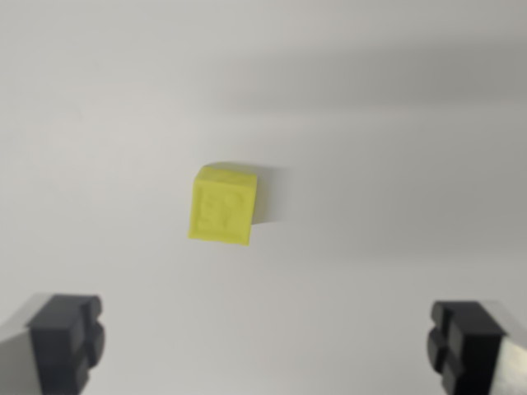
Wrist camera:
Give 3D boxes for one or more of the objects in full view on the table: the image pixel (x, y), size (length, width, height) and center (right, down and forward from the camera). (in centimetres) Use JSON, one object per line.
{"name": "yellow cube", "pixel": [223, 201], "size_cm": [5.7, 5.3, 5.2], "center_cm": [-3.5, 0.4, 38.4]}

